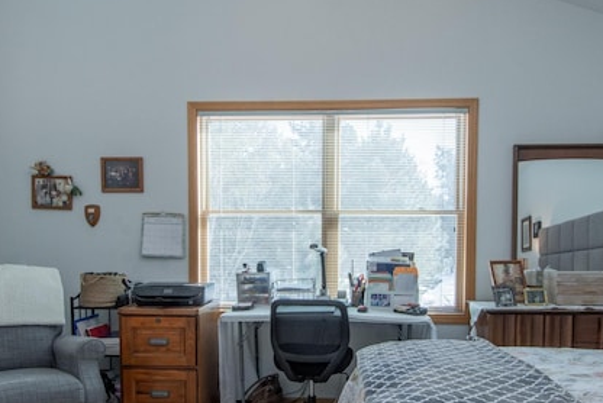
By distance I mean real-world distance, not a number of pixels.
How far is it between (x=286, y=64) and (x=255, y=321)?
6.00ft

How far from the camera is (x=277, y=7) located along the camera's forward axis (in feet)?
10.8

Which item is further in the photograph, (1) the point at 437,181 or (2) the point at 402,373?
(1) the point at 437,181

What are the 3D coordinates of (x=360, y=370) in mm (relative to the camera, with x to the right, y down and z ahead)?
(258, 738, 1925)

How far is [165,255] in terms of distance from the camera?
332cm

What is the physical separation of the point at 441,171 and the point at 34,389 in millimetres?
2841

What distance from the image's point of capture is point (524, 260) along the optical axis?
3.09m

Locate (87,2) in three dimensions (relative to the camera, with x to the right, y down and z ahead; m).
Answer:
(-1.59, -1.48, 3.40)

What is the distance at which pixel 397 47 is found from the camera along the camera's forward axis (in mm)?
3220

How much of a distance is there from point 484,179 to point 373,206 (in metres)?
0.82

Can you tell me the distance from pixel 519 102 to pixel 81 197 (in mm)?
3280

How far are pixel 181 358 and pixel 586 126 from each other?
3.16 m

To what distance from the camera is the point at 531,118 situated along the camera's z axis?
314cm

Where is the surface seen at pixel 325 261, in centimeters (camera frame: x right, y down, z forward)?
(18, 45, 331)

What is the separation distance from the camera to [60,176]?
134 inches

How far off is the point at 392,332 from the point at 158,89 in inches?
97.9

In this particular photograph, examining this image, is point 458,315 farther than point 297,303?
Yes

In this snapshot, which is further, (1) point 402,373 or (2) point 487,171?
(2) point 487,171

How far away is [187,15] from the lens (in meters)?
3.35

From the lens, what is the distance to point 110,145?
339 cm

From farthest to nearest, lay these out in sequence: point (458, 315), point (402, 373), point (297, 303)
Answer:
point (458, 315) > point (297, 303) > point (402, 373)

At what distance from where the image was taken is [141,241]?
3.35 meters

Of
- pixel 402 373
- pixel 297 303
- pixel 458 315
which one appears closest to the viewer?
pixel 402 373
